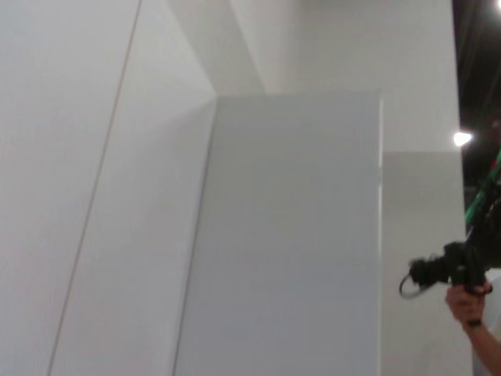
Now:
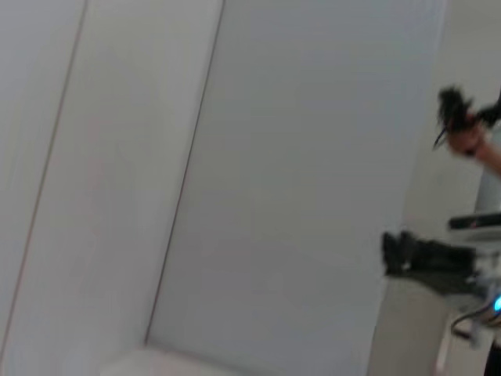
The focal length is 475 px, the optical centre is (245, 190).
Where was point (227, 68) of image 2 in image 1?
[202, 281]
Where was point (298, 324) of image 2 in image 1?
out of view
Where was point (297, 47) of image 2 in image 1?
[261, 257]
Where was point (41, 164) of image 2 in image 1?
out of view
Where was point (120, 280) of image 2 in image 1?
out of view
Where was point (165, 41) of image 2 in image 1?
[145, 272]
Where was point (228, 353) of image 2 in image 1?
out of view
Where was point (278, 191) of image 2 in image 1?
out of view
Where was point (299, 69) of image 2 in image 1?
[264, 275]
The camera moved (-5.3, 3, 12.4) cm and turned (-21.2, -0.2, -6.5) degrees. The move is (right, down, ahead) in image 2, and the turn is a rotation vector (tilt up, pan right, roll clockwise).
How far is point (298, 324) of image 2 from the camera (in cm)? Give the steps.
In image 1: out of view, so can't triangulate
Depth ≈ 83.4 cm
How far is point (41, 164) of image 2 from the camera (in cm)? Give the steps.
In image 1: out of view, so can't triangulate
Depth ≈ 50.0 cm
